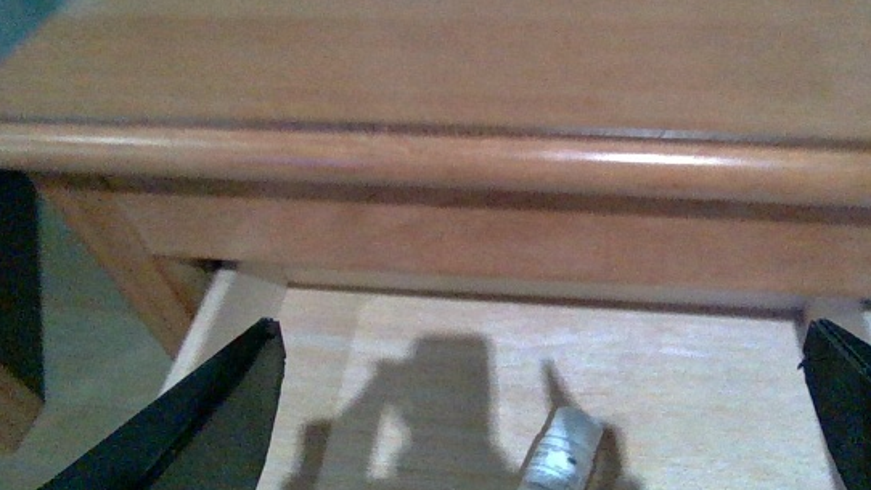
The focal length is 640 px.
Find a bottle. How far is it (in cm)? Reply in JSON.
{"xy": [560, 466], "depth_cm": 31.3}
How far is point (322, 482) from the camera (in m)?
0.340
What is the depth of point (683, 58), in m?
0.254
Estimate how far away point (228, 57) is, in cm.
27.3
